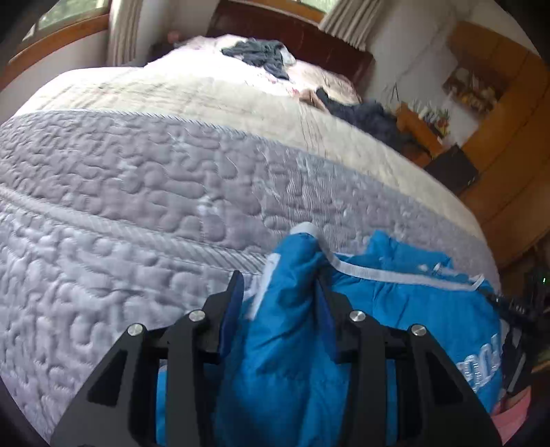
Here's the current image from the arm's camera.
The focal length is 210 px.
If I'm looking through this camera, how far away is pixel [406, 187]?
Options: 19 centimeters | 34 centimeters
34 centimeters

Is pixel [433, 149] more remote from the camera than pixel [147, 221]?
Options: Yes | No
Yes

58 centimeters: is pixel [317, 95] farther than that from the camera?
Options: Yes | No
Yes

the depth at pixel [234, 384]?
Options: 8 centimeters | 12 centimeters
8 centimeters

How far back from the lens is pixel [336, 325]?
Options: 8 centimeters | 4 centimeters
8 centimeters

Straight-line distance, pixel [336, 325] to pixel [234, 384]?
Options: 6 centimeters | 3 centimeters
6 centimeters

